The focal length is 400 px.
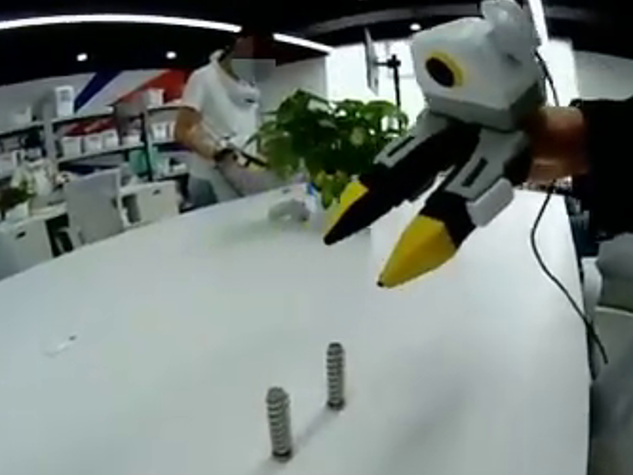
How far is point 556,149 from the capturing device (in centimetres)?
24.0

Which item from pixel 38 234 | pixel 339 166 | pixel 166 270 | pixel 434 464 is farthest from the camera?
pixel 38 234

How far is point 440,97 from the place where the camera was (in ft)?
0.84

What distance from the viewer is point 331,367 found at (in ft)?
0.99

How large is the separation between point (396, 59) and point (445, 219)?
226.0 cm

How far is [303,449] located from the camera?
263 mm

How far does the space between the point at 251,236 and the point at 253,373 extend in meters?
0.59

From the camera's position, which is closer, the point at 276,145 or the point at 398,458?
the point at 398,458

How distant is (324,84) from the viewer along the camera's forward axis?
5665 mm

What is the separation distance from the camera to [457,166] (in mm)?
270

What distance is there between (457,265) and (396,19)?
186.40 inches

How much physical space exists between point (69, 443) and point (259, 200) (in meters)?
1.27

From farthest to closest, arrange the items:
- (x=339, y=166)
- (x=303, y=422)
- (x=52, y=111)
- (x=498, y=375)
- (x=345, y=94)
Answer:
(x=345, y=94) → (x=52, y=111) → (x=339, y=166) → (x=498, y=375) → (x=303, y=422)

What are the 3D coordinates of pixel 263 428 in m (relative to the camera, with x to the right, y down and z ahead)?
(-0.042, 0.149, 0.288)

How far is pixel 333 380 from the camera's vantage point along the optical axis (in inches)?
11.98

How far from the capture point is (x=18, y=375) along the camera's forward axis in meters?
0.37

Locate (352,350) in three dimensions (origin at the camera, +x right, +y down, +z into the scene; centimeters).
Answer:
(3.8, 11.5, 40.0)

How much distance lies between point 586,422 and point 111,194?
9.880ft

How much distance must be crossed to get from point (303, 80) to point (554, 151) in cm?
600.3

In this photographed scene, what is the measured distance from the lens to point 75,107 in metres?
4.58

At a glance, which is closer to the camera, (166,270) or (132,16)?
(166,270)

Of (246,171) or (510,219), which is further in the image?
(246,171)

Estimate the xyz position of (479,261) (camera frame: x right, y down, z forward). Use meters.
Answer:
(0.294, 0.032, 0.684)
